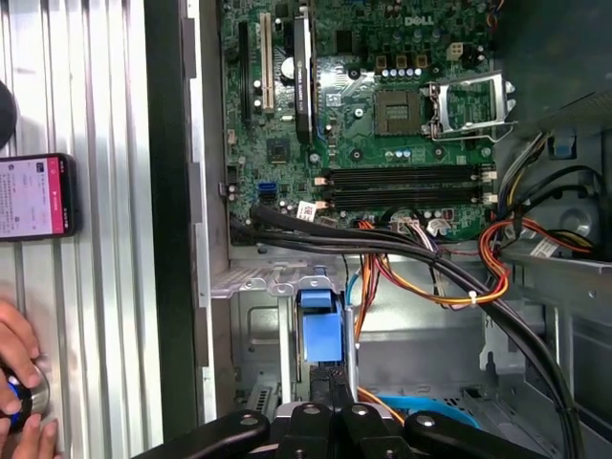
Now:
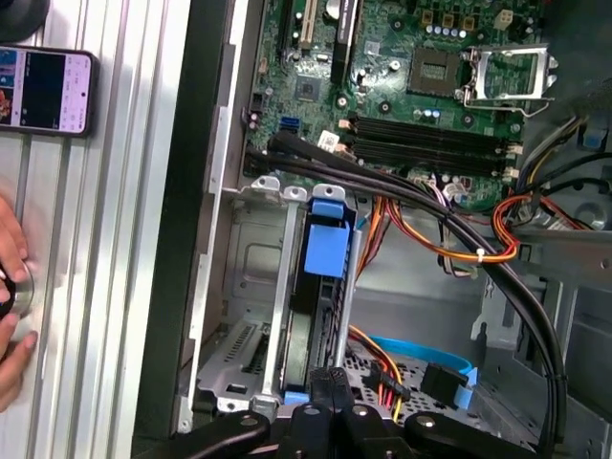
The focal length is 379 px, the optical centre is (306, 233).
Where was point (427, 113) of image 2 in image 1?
[399, 153]
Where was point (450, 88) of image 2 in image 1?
[416, 125]
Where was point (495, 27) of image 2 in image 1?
[448, 59]
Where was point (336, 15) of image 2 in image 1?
[292, 76]
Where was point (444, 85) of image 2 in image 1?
[409, 123]
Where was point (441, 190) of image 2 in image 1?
[425, 228]
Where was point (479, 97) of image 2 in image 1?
[445, 129]
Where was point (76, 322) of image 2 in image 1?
[95, 413]
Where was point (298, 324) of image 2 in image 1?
hidden
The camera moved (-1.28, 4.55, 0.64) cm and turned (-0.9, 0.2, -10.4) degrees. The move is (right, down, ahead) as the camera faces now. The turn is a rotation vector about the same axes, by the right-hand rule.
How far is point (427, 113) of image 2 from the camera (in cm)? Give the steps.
In image 1: (399, 153)
Lens distortion: small
Corrected for the turn = (399, 153) rotated by (0.9, -0.2, 10.4) degrees = (411, 165)
Disparity in y = 165 - 113 = 52 px
Pixels from centre = 165 - 233 = -68 px
Depth = (focal length * move down - pixels from centre * move ahead) / disparity = (379 * 4.55 - (-68) * 0.64) / 52 = (1724.45 - (-43.52)) / 52 = 1767.97 / 52 = 34.0 cm
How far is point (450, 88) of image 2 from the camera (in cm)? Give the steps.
In image 1: (416, 125)
Lens distortion: small
Corrected for the turn = (416, 125) rotated by (0.9, -0.2, 10.4) degrees = (433, 140)
Disparity in y = 140 - 88 = 52 px
Pixels from centre = 140 - 233 = -93 px
Depth = (focal length * move down - pixels from centre * move ahead) / disparity = (379 * 4.55 - (-93) * 0.64) / 52 = (1724.45 - (-59.52)) / 52 = 1783.97 / 52 = 34.3 cm
